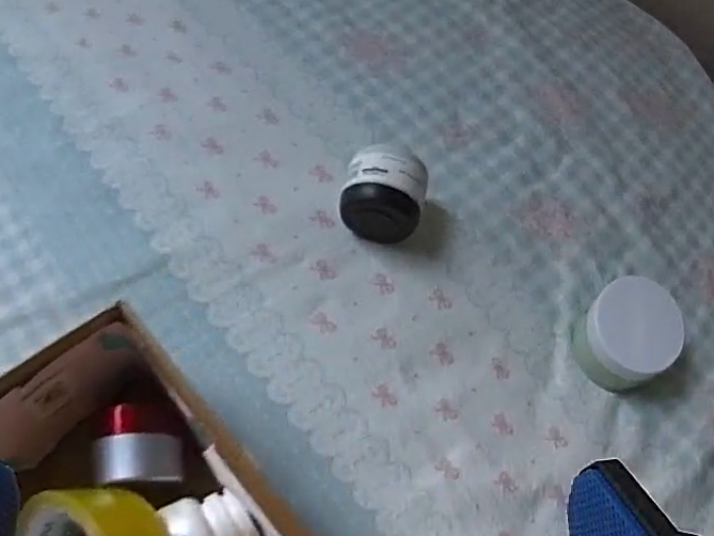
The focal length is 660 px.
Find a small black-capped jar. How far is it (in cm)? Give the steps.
Position in the image: (382, 190)
Edges: (371, 242), (394, 149)
Apparent size = √((394 - 371)² + (242 - 149)²) = 96 px
Real size ≈ 6.4 cm
Distance from the camera = focal length × real size / apparent size = 660 × 6.4 / 96 = 44.0 cm
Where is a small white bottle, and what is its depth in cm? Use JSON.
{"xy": [206, 534], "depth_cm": 32.3}
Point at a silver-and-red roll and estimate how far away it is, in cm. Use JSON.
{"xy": [139, 450], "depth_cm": 33.4}
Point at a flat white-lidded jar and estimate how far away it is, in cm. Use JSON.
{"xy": [633, 331], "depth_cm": 38.6}
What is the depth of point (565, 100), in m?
0.50
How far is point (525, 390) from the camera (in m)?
0.41
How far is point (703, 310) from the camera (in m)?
0.43
